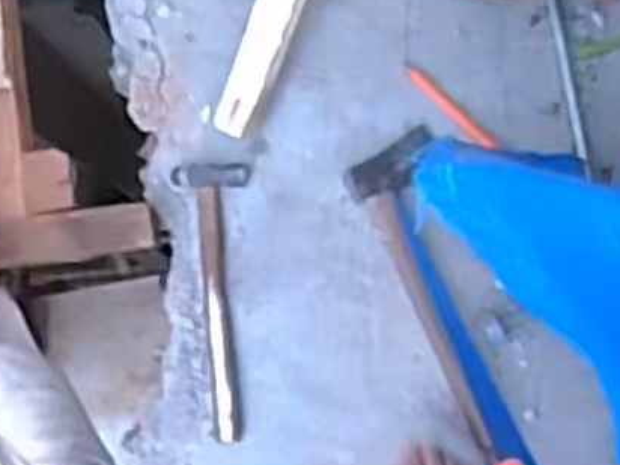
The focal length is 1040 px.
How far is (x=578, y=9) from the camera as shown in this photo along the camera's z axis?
1131 mm

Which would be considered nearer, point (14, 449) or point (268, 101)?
point (14, 449)

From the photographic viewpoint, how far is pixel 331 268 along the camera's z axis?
113.0 centimetres

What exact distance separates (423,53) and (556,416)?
0.416 metres

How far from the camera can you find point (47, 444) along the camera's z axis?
0.963 m

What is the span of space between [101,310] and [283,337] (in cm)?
106.4

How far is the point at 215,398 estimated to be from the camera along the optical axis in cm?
109.4

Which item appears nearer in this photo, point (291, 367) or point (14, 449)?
point (14, 449)

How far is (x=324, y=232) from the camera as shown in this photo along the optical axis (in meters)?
1.127

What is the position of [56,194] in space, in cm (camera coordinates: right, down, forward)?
(-26.2, -4.0, 110.7)

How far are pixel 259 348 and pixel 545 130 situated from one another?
1.274 feet

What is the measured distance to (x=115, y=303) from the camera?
6.953 ft

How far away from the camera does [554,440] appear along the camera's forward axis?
1104 mm

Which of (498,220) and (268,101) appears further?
(268,101)

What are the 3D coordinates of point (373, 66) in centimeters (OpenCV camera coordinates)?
(7.0, -18.1, 112.9)

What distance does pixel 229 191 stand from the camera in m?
1.118

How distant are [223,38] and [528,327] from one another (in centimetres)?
45.1

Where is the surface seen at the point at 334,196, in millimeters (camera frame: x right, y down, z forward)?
(27, -39, 1121)

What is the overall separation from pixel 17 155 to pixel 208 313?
25.5 cm

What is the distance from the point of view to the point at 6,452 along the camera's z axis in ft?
3.106

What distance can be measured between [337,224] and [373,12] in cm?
23.8
